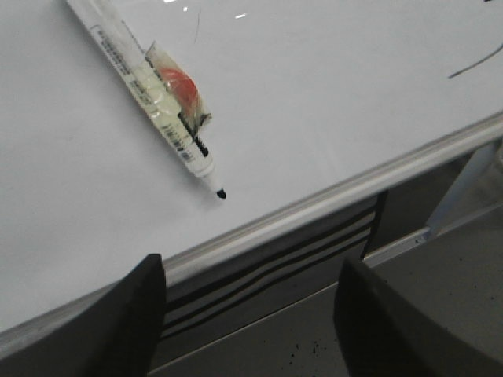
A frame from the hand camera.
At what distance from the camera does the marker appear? 18.2 centimetres
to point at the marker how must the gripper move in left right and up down 6.8 centimetres to the left / 7.5 centimetres up
